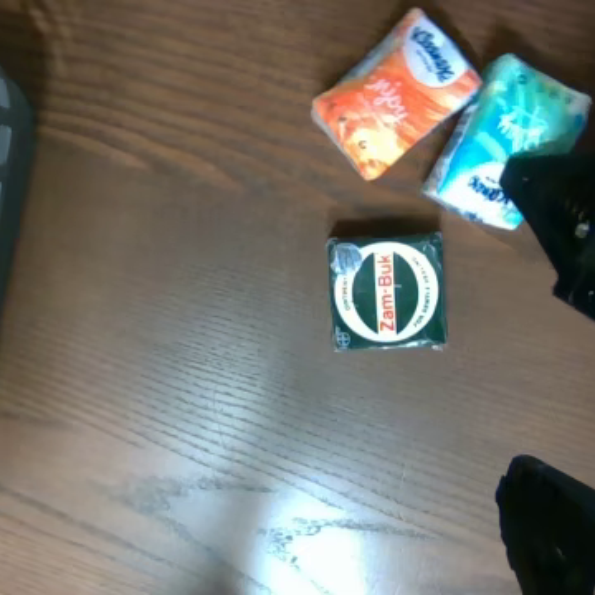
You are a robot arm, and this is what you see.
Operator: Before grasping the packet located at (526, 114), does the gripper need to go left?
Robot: No
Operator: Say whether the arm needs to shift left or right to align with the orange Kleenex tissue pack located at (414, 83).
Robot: Right
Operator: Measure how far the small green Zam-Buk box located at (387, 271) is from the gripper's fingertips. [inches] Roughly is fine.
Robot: 9in
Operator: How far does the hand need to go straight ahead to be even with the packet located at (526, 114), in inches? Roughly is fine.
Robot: 8in
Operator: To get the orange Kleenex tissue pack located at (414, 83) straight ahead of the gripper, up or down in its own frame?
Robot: Up
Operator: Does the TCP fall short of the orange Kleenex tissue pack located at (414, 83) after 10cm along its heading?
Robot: Yes
